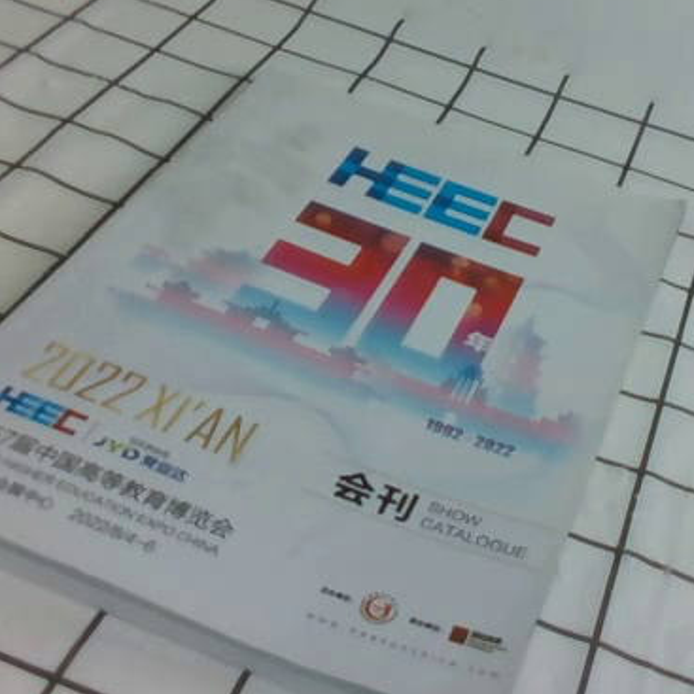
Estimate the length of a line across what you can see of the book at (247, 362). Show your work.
Real span: about 21.6 cm
Edge pixels: (42, 287), (583, 486)
Span in pixels = sqrt((583 - 42)^2 + (486 - 287)^2) = 576 px
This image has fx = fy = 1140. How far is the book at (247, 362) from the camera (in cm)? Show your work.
Depth = focal length * real span / span in pixels = 1140 * 21.6 / 576 = 42.8 cm
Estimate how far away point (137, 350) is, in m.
0.418
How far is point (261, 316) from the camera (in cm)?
44.1
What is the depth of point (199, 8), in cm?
60.9
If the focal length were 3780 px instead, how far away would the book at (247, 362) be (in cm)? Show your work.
Depth = focal length * real span / span in pixels = 3780 * 21.6 / 576 = 141.8 cm
